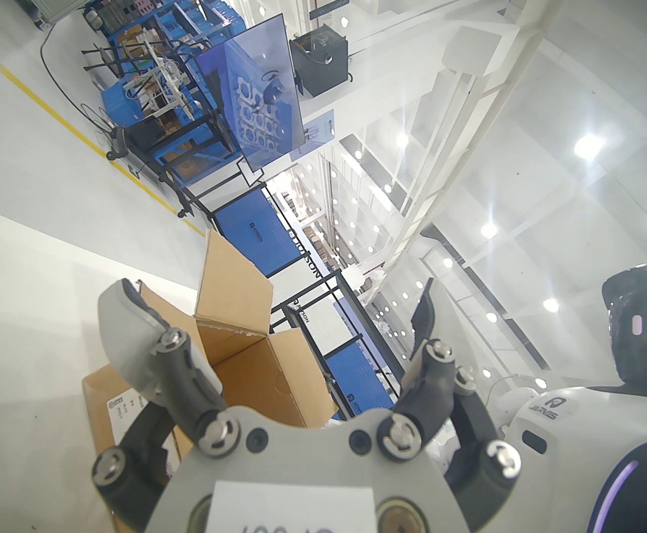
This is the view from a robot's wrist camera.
Query: Check if point (x=389, y=250) is closer to camera than point (x=391, y=97). Yes or no?
Result: No.
Query: Which is the far one, point (x=93, y=139) or point (x=521, y=127)?
Result: point (x=521, y=127)
Query: If you measured straight from point (x=93, y=139) to point (x=389, y=250) with a ruler, what would you get, in cm?
Result: 624
Query: camera distance: point (x=309, y=131) less than point (x=122, y=129)? Yes or no?
Result: No.
Query: how far away is point (x=547, y=70) from the camera in this shot
I need it in cm.
Result: 321
Query: dist point (x=547, y=70) to point (x=309, y=131), in cm?
Result: 377
Query: How far is point (x=122, y=129) away from point (x=521, y=127), in cm?
Result: 543
